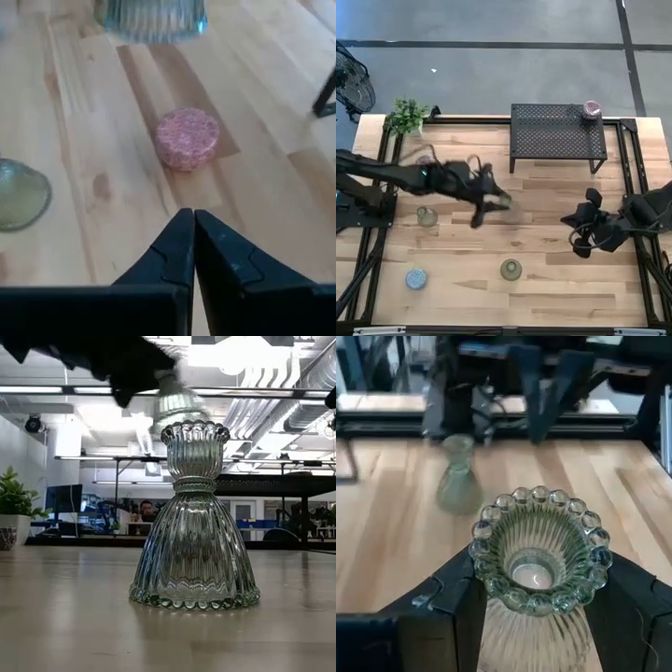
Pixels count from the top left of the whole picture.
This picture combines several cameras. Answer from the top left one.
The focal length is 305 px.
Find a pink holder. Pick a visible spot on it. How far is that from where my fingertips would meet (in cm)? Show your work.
Where the fingertips would meet: pixel (197, 221), depth ≈ 10.9 cm
Pink holder: pixel (187, 139), depth ≈ 29.3 cm
Ahead = object depth - fingertip depth = 29.3 - 10.9 = 18.4 cm
Right of the fingertips ≈ 0.8 cm
Down from the fingertips ≈ -4.7 cm
Total distance = sqrt(ahead^2 + right^2 + down^2) = sqrt(18.4^2 + 0.8^2 + (-4.7)^2) = 19.0 cm
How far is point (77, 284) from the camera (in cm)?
26.0
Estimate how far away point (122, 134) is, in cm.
34.9
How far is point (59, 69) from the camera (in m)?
0.415
